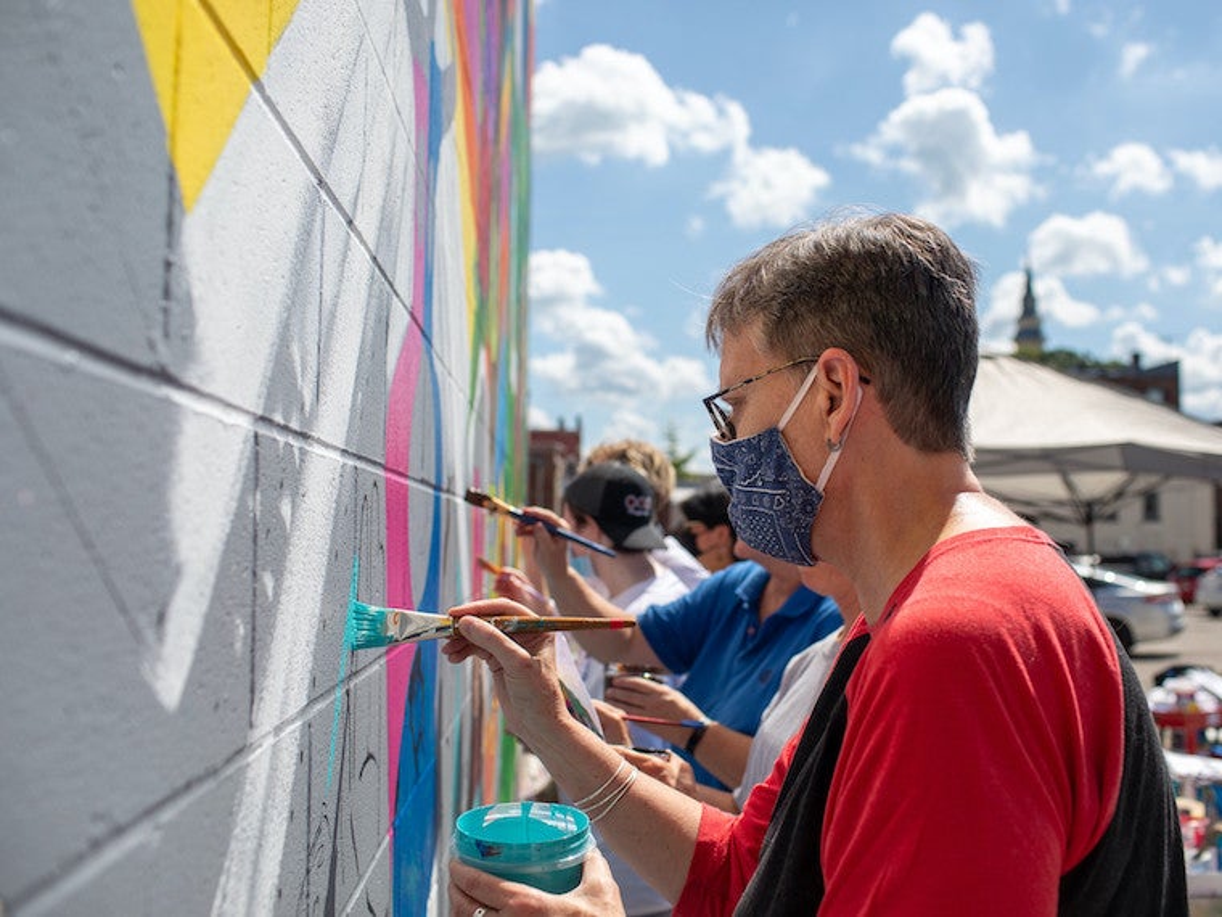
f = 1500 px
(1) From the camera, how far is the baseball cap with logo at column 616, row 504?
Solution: 228.8 cm
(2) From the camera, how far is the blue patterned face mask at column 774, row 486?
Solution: 114.3 cm
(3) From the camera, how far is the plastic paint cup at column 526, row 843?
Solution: 102.8 cm
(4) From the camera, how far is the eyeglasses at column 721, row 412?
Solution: 120.9 cm
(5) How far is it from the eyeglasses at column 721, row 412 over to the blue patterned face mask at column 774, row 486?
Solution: 9.5 cm
